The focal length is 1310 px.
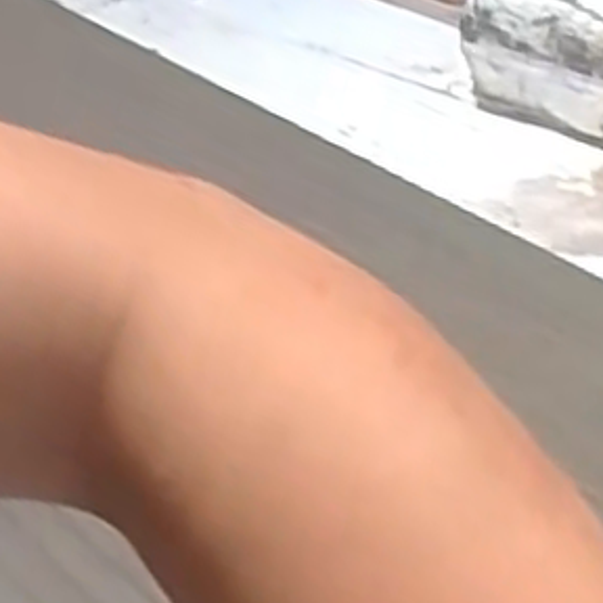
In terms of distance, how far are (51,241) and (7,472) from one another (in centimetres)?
5.2

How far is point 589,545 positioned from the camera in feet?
0.783

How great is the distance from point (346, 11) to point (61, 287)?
34.06 inches

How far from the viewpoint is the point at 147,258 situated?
0.252 m

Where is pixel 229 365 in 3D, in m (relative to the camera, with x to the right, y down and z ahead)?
(-0.013, 0.012, 0.246)

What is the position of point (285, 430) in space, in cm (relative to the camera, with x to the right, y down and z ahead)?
(-0.3, 2.3, 24.3)

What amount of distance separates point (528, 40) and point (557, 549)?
2.115 feet

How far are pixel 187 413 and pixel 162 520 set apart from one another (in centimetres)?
2.3

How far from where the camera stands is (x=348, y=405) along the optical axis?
0.244 m

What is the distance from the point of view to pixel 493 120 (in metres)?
0.904

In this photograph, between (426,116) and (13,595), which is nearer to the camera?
(13,595)

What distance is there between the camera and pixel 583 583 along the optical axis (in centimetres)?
23.2

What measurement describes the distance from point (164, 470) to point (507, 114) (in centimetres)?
69.0

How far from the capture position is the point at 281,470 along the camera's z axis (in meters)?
0.242

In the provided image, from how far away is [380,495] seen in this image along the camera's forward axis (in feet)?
0.779

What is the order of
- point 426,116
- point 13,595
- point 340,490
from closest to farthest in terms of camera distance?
point 340,490 < point 13,595 < point 426,116

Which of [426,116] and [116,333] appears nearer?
[116,333]

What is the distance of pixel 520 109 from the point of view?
88.2cm

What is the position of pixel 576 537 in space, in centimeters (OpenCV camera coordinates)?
(5.0, 4.2, 23.8)

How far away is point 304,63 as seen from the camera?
1.020 m

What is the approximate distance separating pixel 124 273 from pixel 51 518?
0.281 meters

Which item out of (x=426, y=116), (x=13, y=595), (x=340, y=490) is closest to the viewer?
(x=340, y=490)
